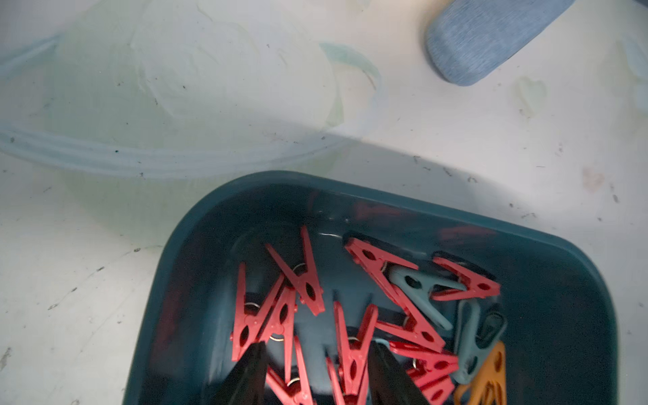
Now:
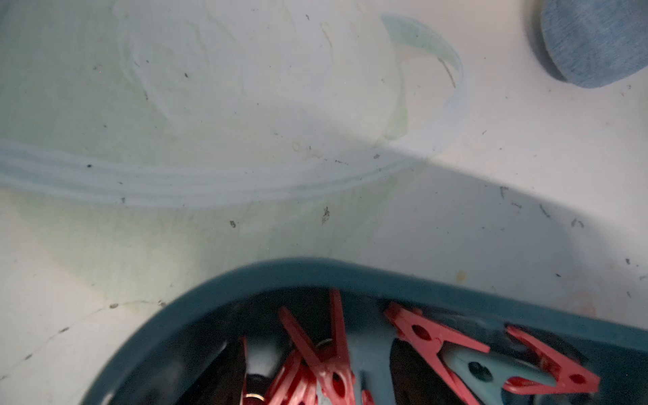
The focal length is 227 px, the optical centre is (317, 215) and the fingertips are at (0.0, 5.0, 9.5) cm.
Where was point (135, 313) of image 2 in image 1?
[152, 254]
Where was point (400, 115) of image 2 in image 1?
[338, 109]
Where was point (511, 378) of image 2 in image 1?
[435, 286]
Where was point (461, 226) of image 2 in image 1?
[388, 184]
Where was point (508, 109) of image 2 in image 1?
[414, 102]
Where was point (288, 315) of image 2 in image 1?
[272, 248]
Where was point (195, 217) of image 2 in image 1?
[194, 184]
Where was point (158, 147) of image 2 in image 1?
[165, 137]
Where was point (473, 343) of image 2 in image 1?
[407, 263]
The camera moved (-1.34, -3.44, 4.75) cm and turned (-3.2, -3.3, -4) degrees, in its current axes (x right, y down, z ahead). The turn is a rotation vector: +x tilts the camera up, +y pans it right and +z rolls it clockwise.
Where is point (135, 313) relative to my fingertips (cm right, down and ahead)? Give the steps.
Match in image 1: (152, 254)
Lens distortion: small
Corrected for the turn = (152, 254) rotated by (3.2, 3.3, 4) degrees = (170, 229)
Parallax in y = 229 - 313 = -84 px
Pixels from centre = 229 - 215 = 14 px
Depth = (focal length * move down - pixels from centre * move ahead) / parallax = (227 * (-3.44) - 14 * 4.75) / (-84) = (-780.88 - 66.5) / (-84) = -847.38 / (-84) = 10.1 cm
Right of the camera ~ -8.1 cm
Down from the camera ~ 4.1 cm
From the fingertips = (right, down, depth) - fingertips = (-8.1, 4.1, 10.1) - (0.0, 5.0, 9.5) = (-8.1, -0.9, 0.6) cm
Between the fingers? no
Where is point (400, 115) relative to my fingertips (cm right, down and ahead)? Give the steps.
Match in image 1: (338, 109)
Lens distortion: small
Corrected for the turn = (338, 109) rotated by (3.2, 3.3, 4) degrees = (360, 94)
Parallax in x = 360 - 400 = -40 px
Pixels from centre = 360 - 317 = 43 px
Depth = (focal length * move right - pixels from centre * move ahead) / parallax = (227 * (-1.34) - 43 * 4.75) / (-40) = (-304.18 - 204.25) / (-40) = -508.43 / (-40) = 12.7 cm
Right of the camera ~ 4.7 cm
Down from the camera ~ -5.2 cm
From the fingertips = (right, down, depth) - fingertips = (4.7, -5.2, 12.7) - (0.0, 5.0, 9.5) = (4.7, -10.2, 3.2) cm
Between the fingers? no
